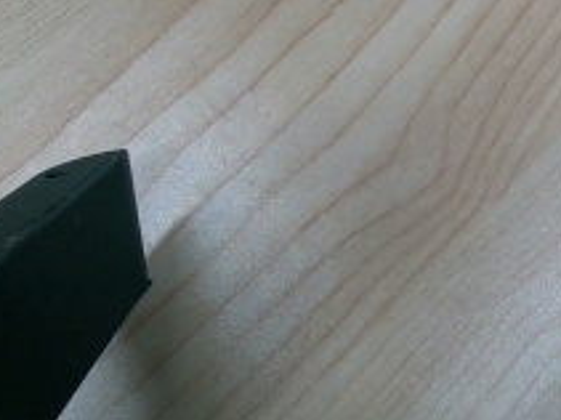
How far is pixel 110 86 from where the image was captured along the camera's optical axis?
0.383 ft

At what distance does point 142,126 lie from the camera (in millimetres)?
113

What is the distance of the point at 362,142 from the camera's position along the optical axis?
104 mm

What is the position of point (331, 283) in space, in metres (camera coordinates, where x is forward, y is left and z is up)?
(0.097, -0.009, -0.012)

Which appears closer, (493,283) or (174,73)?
(493,283)

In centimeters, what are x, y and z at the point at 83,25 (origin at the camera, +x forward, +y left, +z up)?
(12.3, 4.0, 3.8)

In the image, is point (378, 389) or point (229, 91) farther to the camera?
point (229, 91)

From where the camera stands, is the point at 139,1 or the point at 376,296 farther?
the point at 139,1

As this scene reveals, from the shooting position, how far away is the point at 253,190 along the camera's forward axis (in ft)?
0.343

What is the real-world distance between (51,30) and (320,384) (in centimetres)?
8.9

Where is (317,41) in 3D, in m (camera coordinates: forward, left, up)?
(0.114, -0.008, 0.034)

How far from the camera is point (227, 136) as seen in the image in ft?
0.358

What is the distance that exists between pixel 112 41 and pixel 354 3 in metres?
0.049

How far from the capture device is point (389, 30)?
11.2cm

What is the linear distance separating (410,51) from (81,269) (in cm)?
7.1

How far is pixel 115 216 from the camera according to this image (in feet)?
0.269

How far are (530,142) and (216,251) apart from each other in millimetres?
59

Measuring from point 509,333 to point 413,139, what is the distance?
3.8 cm

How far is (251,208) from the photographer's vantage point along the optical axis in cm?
10.3

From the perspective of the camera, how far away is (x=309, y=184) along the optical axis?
0.103m

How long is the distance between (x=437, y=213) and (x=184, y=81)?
5.5 cm
